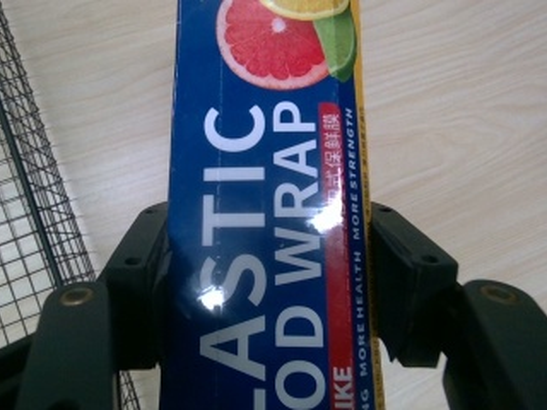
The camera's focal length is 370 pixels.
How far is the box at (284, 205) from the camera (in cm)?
8.4
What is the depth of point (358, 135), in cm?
8.8
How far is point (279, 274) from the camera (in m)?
0.080
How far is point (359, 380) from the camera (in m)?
0.075
